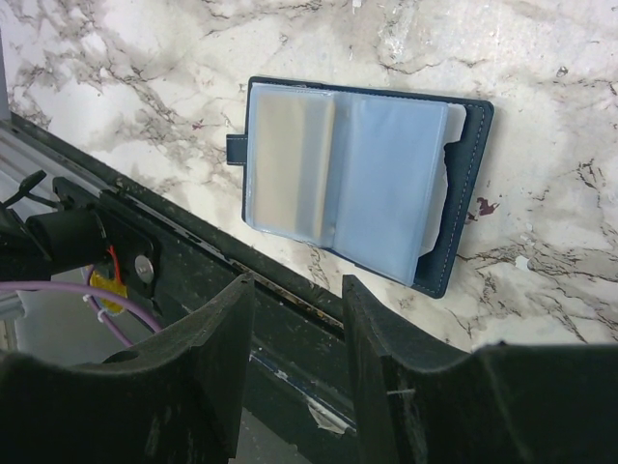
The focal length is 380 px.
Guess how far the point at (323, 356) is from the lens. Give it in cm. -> 28.5 cm
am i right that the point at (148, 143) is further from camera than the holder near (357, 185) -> yep
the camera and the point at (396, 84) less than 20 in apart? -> yep
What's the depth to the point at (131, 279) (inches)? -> 15.7 in
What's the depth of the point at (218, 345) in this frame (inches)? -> 3.7 in
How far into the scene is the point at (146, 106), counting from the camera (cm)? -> 33.2 cm
